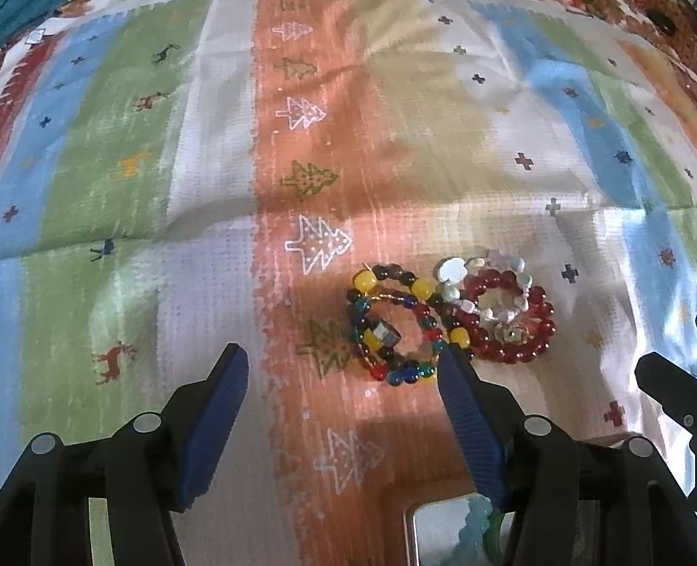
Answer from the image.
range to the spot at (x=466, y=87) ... 33.2 centimetres.
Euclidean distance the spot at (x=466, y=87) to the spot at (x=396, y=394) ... 29.9 centimetres.
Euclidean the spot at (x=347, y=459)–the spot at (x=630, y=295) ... 25.9 centimetres.
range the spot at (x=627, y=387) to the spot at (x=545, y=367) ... 8.0 centimetres.
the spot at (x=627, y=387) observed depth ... 22.5 centimetres.
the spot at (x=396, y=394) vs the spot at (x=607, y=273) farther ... The spot at (x=607, y=273).
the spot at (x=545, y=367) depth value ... 23.5 centimetres.
